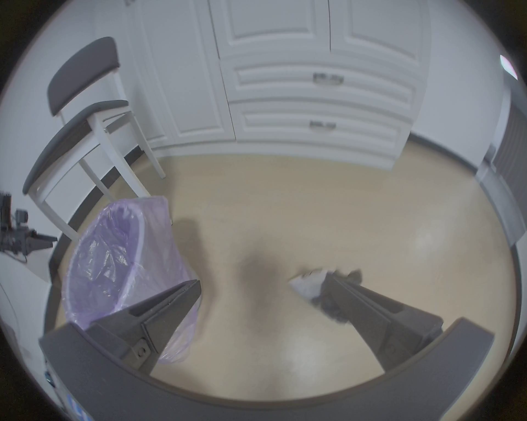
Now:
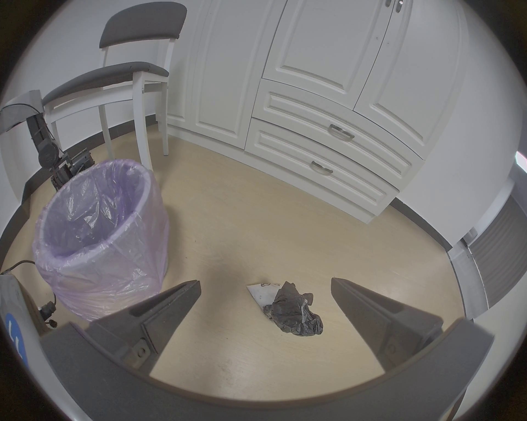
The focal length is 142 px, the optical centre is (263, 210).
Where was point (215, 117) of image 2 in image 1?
[193, 120]
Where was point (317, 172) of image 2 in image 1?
[320, 132]
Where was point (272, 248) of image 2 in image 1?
[302, 230]
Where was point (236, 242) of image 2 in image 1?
[261, 238]
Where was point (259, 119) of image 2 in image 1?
[236, 101]
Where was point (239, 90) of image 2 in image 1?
[203, 83]
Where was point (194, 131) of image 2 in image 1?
[180, 143]
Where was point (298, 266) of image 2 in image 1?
[335, 241]
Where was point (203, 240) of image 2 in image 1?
[228, 248]
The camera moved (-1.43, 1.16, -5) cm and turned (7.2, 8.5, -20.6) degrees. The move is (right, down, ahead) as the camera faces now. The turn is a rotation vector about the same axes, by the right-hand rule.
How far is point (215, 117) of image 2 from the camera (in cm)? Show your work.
Same point in image 1: (193, 120)
Lens distortion: too large to triangulate
Depth: about 66.3 cm
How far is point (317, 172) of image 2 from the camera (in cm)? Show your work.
Same point in image 1: (320, 132)
Lens distortion: too large to triangulate
Depth: about 64.6 cm
